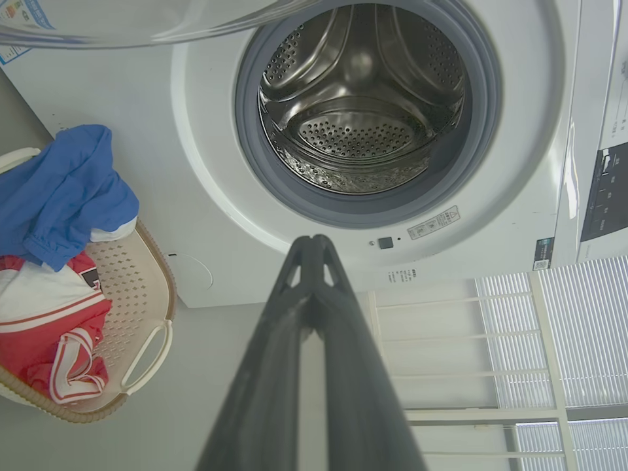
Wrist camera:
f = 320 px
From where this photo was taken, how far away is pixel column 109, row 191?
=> 42.5 centimeters
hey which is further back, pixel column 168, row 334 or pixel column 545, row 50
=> pixel column 168, row 334
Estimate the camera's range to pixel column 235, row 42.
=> 39.3 centimeters
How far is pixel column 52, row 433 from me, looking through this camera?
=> 46.1 centimeters
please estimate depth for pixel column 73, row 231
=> 41.1 centimeters
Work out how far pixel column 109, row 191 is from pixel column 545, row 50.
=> 56.7 centimeters
